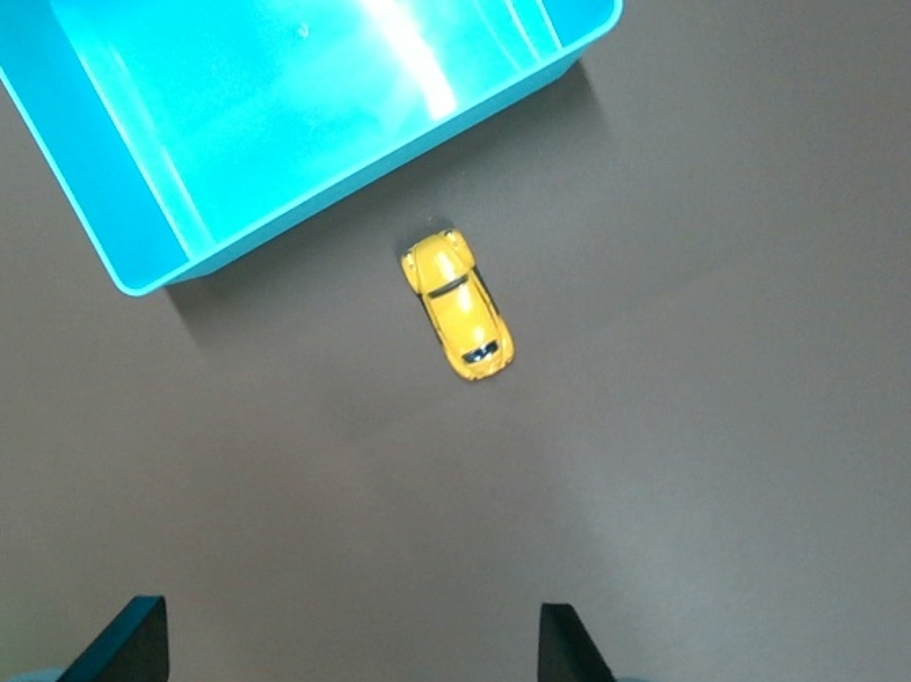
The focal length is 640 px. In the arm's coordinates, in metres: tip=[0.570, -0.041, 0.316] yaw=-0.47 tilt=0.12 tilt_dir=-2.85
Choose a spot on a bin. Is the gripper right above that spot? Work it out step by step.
Bin: pixel (291, 116)
Spot straight below the gripper: (417, 407)
Error right in the picture ≈ -0.088 m
Error up in the picture ≈ 0.210 m
Picture right, in the arm's axes = (cos(yaw), sin(yaw)) = (cos(-0.47), sin(-0.47)) = (0.892, -0.453)
Picture up, in the arm's axes = (-sin(yaw), cos(yaw)) = (0.453, 0.892)
Move = error right · picture right + error up · picture up = -0.088 · (0.892, -0.453) + 0.210 · (0.453, 0.892) = (0.017, 0.227) m
Goal = tip + move = (0.570, -0.041) + (0.017, 0.227) = (0.587, 0.186) m
Length of the move = √(0.017² + 0.227²) = 0.228 m
Lined up (within 0.02 m)? 0.228 ≥ 0.02, so no
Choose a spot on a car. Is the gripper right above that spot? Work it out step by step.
Car: pixel (457, 305)
Spot straight below the gripper: (417, 407)
Error right in the picture ≈ 0.029 m
Error up in the picture ≈ 0.077 m
Picture right, in the arm's axes = (cos(yaw), sin(yaw)) = (cos(-0.47), sin(-0.47)) = (0.892, -0.453)
Picture up, in the arm's axes = (-sin(yaw), cos(yaw)) = (0.453, 0.892)
Move = error right · picture right + error up · picture up = 0.029 · (0.892, -0.453) + 0.077 · (0.453, 0.892) = (0.061, 0.056) m
Goal = tip + move = (0.570, -0.041) + (0.061, 0.056) = (0.631, 0.015) m
Length of the move = √(0.061² + 0.056²) = 0.083 m
Lined up (within 0.02 m)? 0.083 ≥ 0.02, so no
